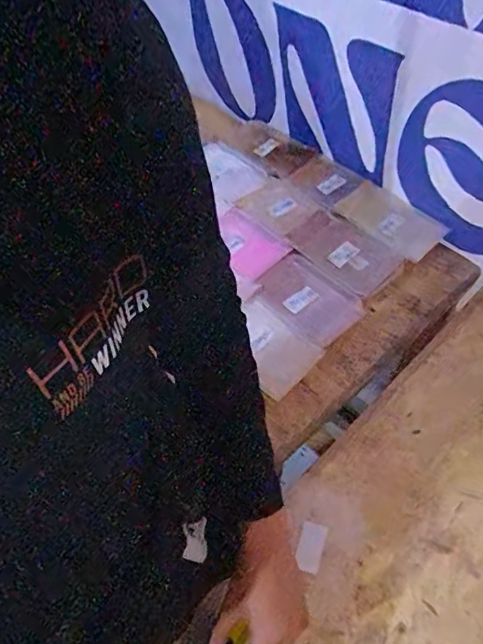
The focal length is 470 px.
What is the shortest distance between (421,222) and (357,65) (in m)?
0.302

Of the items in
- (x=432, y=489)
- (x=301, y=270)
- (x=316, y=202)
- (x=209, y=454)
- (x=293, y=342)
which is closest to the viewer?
(x=209, y=454)

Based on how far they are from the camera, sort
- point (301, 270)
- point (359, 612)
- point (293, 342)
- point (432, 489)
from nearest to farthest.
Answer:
point (359, 612) → point (432, 489) → point (293, 342) → point (301, 270)

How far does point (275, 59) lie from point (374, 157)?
285 mm

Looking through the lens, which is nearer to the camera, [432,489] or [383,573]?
[383,573]

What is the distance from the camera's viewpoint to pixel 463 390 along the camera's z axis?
775 mm

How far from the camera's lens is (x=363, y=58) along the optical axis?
0.824m

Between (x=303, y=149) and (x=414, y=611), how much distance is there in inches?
35.30

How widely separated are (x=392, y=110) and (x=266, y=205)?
0.278 m

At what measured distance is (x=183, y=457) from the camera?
0.467 meters

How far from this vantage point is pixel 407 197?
0.954 m

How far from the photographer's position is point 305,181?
105.7cm

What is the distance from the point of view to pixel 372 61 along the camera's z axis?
2.674 feet

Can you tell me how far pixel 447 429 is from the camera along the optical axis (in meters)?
0.732

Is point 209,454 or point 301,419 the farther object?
point 301,419

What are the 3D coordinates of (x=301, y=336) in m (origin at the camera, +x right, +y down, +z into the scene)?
(0.100, 0.025, 0.793)

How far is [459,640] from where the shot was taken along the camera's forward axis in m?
0.563

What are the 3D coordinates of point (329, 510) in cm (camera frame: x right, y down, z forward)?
(12.6, 27.0, 66.2)

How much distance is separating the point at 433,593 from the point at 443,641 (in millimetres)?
54

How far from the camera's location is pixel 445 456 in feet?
2.308

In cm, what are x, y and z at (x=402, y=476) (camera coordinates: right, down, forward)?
(23.6, 22.8, 68.3)

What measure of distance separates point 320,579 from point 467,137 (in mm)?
713
